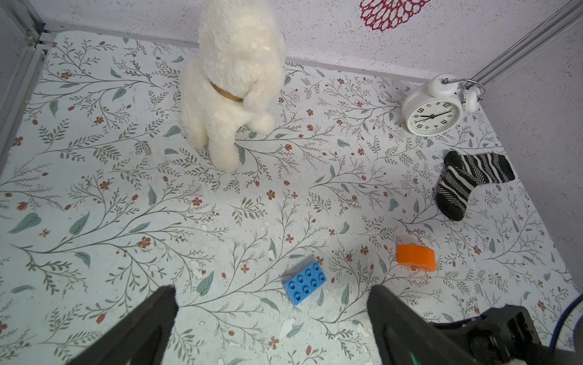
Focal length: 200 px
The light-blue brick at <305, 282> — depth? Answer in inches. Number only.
12.5

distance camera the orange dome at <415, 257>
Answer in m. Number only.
0.367

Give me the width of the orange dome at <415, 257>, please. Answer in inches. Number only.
1.6

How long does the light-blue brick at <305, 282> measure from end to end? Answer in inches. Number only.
2.6

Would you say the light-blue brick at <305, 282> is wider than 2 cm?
Yes.

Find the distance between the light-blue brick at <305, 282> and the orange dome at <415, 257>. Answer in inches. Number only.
8.4

